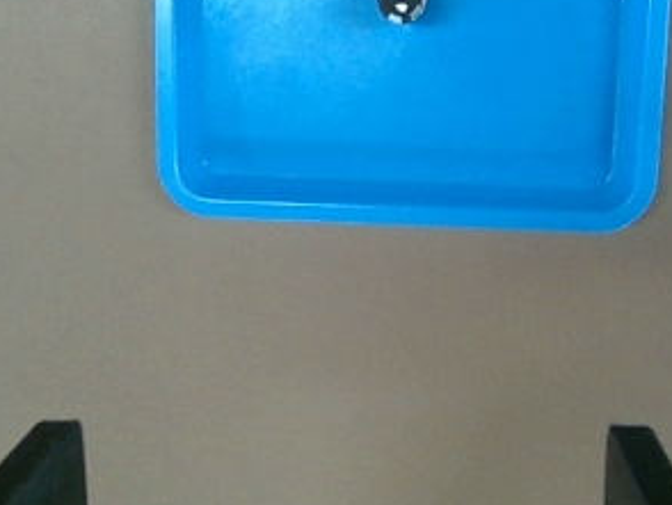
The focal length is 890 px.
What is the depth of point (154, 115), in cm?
62.1
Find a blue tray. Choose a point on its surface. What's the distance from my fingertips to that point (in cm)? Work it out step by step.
Where the fingertips would meet: at (344, 474), depth ≈ 16.4 cm
Blue tray: at (508, 108), depth ≈ 61.0 cm
Forward = object depth - fingertip depth = 61.0 - 16.4 = 44.6 cm
Right of the fingertips ≈ 8.5 cm
Down from the fingertips ≈ -8.4 cm
Straight-line distance = sqrt(forward^2 + right^2 + down^2) = sqrt(44.6^2 + 8.5^2 + (-8.4)^2) = 46.2 cm
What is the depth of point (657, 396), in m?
0.641
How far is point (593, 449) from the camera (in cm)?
64.9
